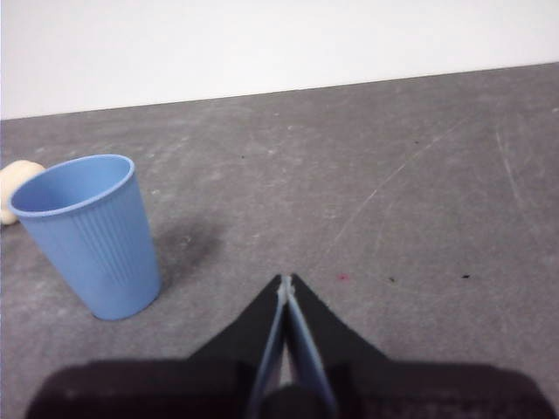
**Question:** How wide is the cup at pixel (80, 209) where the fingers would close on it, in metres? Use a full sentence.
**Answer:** The cup at pixel (80, 209) has a width of 0.071 m.

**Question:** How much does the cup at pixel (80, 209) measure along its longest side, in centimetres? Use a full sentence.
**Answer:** Tip to tip, the cup at pixel (80, 209) measures about 12.3 cm.

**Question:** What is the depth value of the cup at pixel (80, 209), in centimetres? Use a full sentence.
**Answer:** Along the camera's viewing axis, the cup at pixel (80, 209) is 23.5 cm out.

